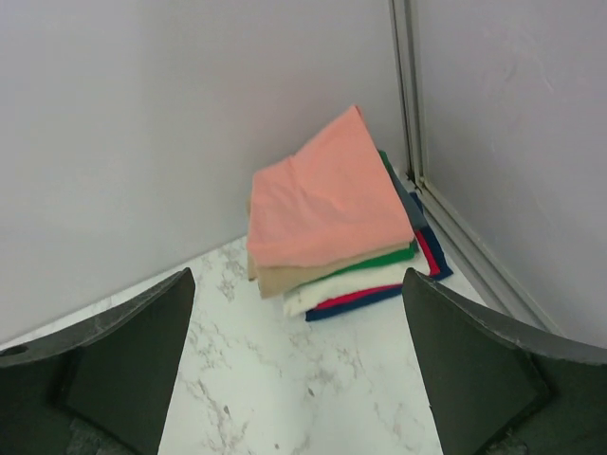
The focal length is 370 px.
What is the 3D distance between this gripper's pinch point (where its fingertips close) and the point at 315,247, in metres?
0.34

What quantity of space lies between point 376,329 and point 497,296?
192mm

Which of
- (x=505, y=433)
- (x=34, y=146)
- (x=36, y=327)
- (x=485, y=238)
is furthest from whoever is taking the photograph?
(x=36, y=327)

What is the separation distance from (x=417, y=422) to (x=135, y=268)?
1.883 feet

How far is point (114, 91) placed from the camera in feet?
1.67

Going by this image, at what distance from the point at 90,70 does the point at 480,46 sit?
490 millimetres

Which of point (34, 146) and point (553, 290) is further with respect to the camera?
point (34, 146)

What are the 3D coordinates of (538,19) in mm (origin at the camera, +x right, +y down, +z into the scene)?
(217, -192, 337)

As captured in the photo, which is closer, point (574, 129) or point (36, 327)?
point (574, 129)

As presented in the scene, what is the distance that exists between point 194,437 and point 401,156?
0.60 meters

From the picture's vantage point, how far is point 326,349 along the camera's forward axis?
21.68 inches

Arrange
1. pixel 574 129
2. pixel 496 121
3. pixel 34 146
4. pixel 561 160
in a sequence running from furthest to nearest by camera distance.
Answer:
pixel 34 146, pixel 496 121, pixel 561 160, pixel 574 129

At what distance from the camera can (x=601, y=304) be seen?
0.41 metres

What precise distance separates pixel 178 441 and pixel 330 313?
0.28 metres

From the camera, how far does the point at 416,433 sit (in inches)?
17.64

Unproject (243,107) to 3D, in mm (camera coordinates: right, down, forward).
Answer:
(-91, -188, 575)

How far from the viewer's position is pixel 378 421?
1.540 feet

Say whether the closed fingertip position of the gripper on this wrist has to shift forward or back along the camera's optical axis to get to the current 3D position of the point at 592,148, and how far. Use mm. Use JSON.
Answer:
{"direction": "forward", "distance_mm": 191}

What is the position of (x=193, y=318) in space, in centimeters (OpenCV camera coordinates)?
(-19.4, 16.0, 66.2)

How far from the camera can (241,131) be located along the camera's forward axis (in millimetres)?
602

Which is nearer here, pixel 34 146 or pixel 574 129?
pixel 574 129

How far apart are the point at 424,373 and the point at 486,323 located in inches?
1.74

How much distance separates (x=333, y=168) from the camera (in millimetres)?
532

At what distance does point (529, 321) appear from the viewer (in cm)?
52.3

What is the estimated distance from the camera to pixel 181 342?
0.14m

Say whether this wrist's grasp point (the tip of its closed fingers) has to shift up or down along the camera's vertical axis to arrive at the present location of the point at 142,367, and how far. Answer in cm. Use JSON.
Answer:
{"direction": "down", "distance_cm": 1.8}

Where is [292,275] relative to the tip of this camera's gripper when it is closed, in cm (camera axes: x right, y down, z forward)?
(-1.1, 4.3, 35.5)
